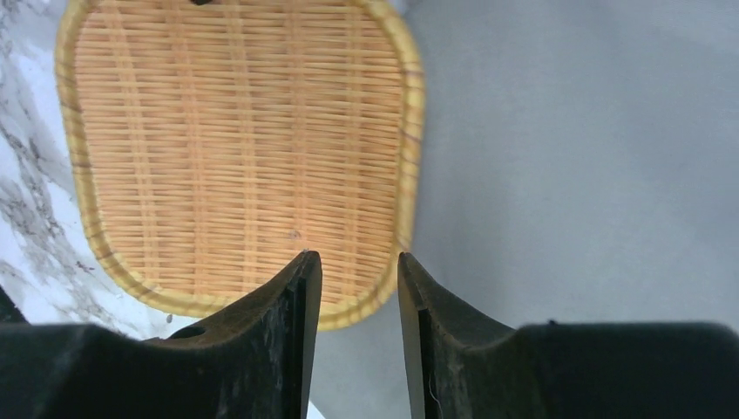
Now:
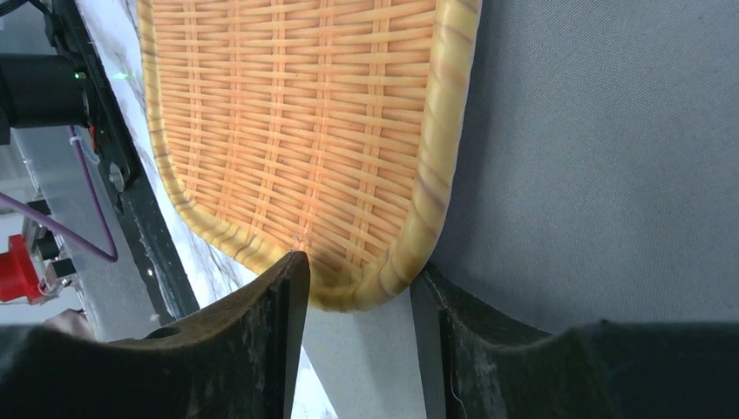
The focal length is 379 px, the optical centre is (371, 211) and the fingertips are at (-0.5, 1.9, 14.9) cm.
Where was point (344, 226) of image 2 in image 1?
[335, 274]
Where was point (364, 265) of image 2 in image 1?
[358, 294]
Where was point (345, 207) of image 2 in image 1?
[333, 263]
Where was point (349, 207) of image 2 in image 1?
[336, 262]
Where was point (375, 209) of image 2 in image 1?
[359, 261]
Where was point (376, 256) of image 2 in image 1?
[366, 286]
